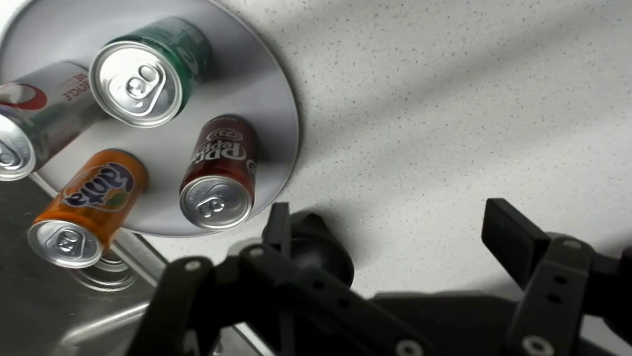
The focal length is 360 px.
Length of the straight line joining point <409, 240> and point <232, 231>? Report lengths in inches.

8.7

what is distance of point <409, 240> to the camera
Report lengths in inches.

18.1

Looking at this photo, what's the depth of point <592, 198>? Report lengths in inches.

17.4

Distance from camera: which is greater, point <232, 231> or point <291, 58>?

point <232, 231>

